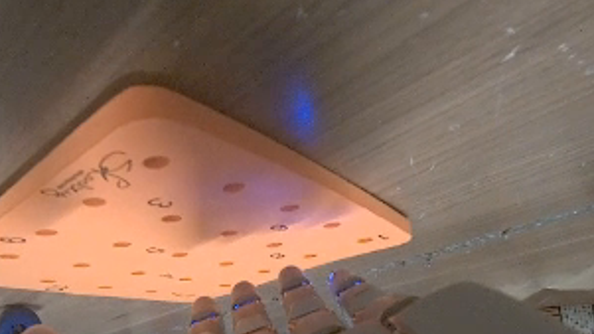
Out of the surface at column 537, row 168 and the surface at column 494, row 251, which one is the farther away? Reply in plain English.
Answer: That's the surface at column 494, row 251.
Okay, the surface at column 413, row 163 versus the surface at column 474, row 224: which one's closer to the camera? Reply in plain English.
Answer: The surface at column 413, row 163 is in front.
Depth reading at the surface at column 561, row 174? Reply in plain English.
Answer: I'd say 28.1 cm.
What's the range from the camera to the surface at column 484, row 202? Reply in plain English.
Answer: Approximately 29.2 cm.
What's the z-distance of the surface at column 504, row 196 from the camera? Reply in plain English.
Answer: Looks like 29.0 cm.
